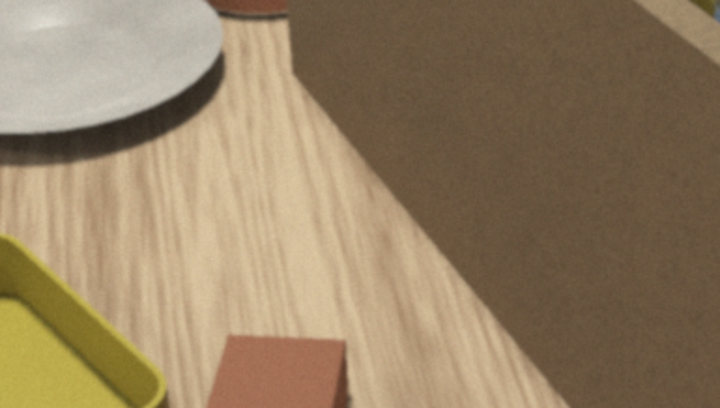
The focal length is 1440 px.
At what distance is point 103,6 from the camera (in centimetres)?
74.7

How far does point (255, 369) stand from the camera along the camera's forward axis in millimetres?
493

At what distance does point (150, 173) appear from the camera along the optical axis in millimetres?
637

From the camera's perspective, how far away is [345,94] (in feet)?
2.10

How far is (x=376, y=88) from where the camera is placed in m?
0.60

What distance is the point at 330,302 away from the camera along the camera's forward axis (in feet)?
1.84

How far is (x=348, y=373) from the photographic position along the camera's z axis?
1.725 ft

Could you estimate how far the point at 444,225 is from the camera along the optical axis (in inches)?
22.49

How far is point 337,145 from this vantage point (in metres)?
0.65

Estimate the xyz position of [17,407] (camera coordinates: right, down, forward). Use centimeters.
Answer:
(-11.9, 7.1, 51.5)

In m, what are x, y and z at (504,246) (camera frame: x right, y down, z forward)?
(0.052, 0.015, 0.522)
